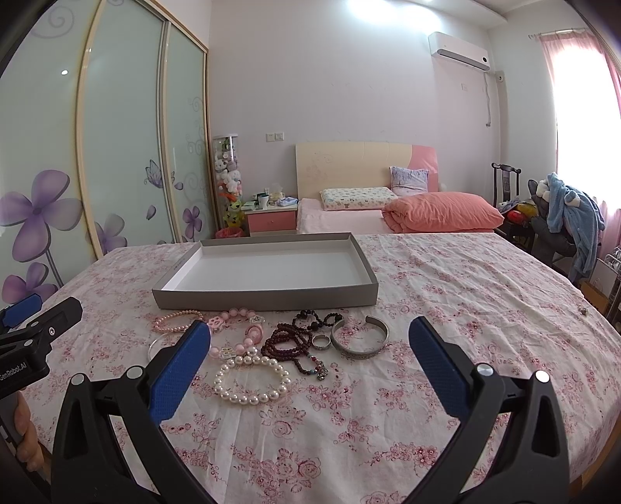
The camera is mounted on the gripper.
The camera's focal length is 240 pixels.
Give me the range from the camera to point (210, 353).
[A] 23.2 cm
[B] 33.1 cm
[A]
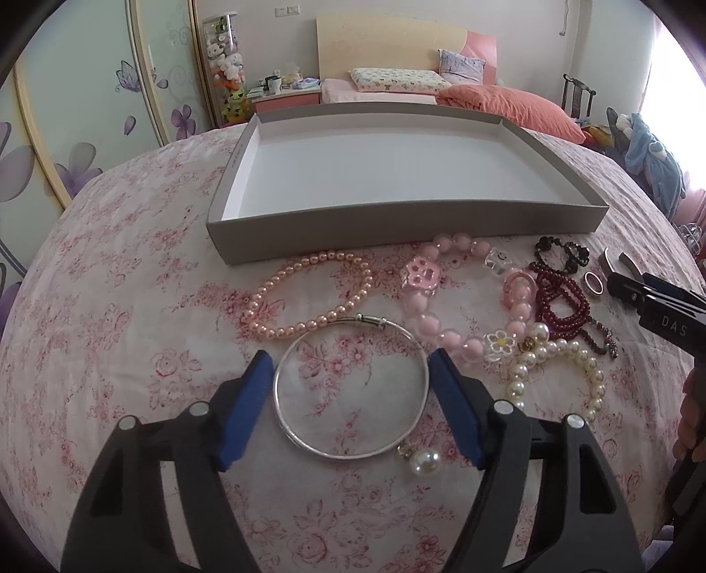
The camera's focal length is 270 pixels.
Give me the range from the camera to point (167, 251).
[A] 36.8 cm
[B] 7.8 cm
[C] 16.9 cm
[C]
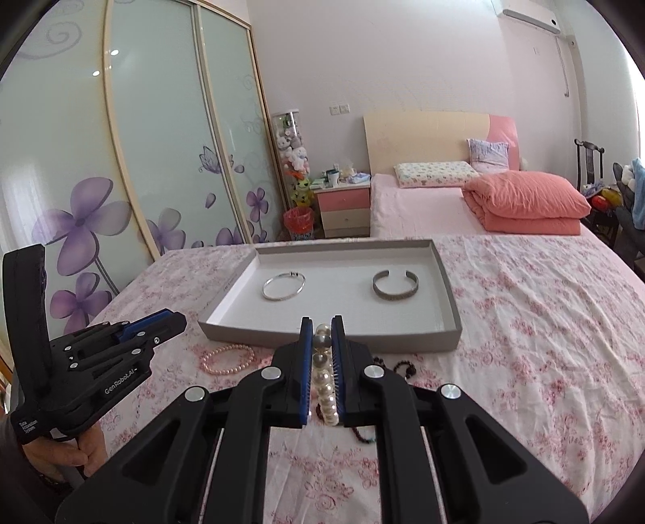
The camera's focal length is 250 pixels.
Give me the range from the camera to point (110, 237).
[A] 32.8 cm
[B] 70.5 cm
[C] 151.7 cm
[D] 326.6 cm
[B]
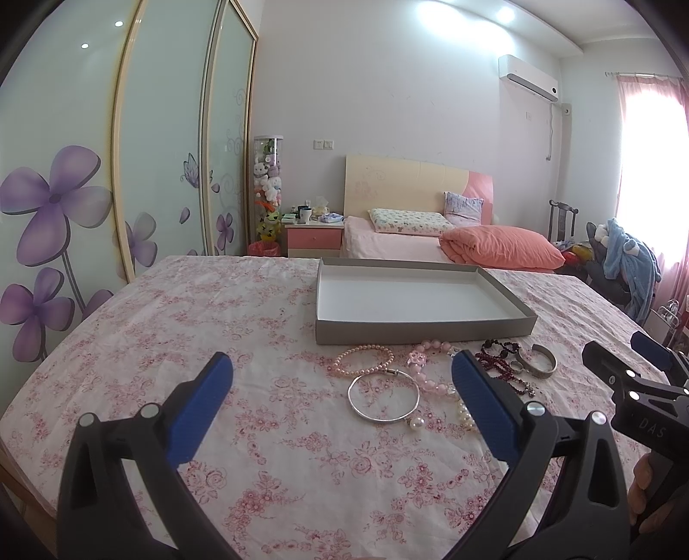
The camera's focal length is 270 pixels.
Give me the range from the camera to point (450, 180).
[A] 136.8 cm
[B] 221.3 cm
[B]
